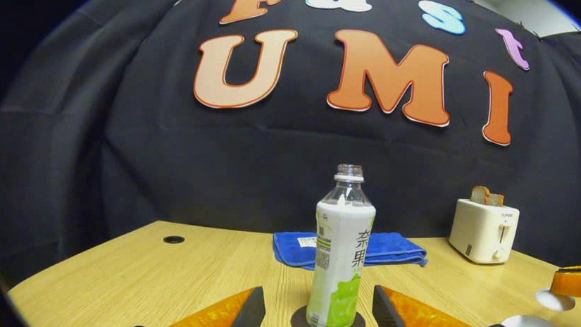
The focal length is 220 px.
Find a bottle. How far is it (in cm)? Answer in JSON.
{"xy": [346, 212], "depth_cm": 19.4}
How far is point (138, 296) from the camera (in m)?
0.212
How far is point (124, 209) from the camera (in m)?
0.535
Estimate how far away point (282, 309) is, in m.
0.268
